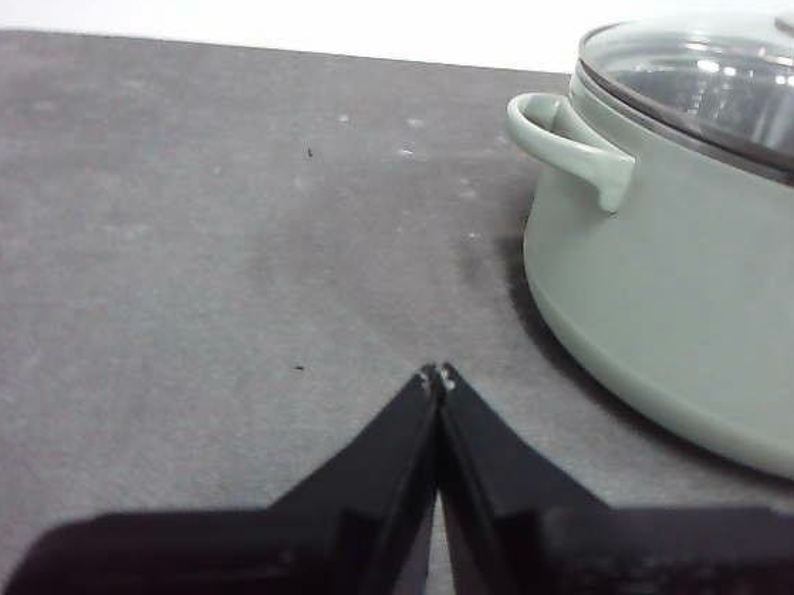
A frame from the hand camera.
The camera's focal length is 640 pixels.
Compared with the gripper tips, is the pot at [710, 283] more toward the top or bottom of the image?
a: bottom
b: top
b

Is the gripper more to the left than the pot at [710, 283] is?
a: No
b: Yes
b

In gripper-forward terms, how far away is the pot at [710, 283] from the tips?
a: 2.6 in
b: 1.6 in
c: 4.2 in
c

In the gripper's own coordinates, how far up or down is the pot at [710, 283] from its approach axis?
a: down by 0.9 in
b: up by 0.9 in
a

